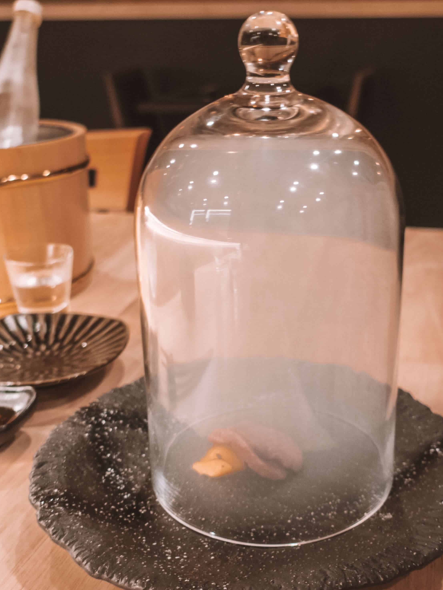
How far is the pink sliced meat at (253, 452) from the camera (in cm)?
42.8
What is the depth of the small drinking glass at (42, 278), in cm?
76.5
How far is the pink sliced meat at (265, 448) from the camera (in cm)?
42.9
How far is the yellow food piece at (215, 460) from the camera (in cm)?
43.1
